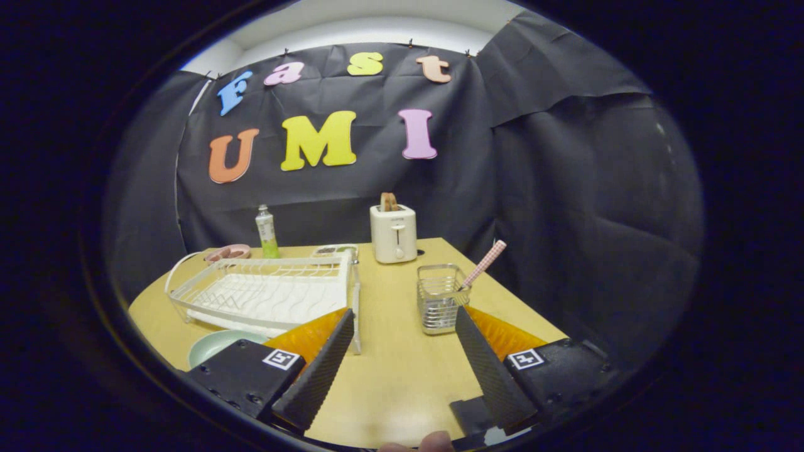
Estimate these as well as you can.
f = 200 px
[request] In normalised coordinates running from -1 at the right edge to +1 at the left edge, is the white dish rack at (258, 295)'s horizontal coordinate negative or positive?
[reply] Positive.
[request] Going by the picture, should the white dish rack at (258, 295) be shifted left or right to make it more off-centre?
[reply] Left.
